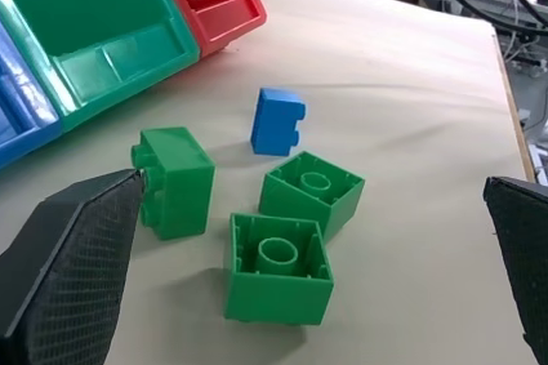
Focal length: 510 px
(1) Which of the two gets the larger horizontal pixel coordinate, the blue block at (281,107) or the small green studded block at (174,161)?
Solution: the blue block
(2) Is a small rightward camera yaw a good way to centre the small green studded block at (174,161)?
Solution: no
